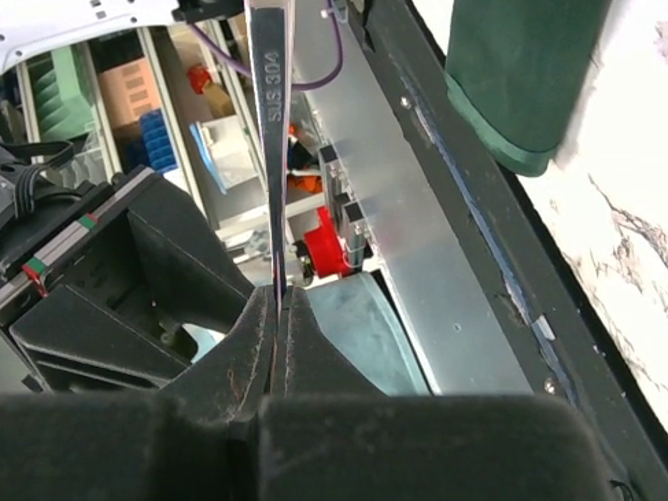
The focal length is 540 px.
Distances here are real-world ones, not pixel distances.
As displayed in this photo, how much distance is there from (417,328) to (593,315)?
48.5 cm

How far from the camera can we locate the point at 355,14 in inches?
18.93

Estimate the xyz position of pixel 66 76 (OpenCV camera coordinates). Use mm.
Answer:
(-1209, -786, 2327)

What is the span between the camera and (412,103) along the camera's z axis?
0.431 m

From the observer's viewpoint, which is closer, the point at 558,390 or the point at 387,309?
the point at 558,390

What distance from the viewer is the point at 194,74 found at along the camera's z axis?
2549mm

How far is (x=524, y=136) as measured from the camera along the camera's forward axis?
0.243 meters

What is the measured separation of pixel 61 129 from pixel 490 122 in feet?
8.506

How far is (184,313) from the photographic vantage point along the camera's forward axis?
0.226 meters

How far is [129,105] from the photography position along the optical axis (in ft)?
7.902

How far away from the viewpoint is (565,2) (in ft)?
0.599

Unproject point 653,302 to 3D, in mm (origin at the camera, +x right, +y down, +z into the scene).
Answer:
(135, 22, 235)

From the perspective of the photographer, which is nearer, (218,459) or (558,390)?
(218,459)

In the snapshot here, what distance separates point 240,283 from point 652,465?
0.244 metres

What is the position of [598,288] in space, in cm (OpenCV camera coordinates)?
(13.1, 1.9, 27.3)

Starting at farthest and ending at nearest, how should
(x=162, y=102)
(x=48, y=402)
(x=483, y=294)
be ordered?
(x=162, y=102) > (x=483, y=294) > (x=48, y=402)

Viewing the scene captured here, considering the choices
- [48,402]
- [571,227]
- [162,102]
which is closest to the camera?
[48,402]

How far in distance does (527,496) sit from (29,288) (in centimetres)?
18.9

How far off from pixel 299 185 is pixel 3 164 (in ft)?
7.038

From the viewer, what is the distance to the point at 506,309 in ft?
1.296

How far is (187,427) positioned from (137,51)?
9.417ft

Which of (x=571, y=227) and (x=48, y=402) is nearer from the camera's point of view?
(x=48, y=402)

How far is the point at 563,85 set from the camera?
211 millimetres
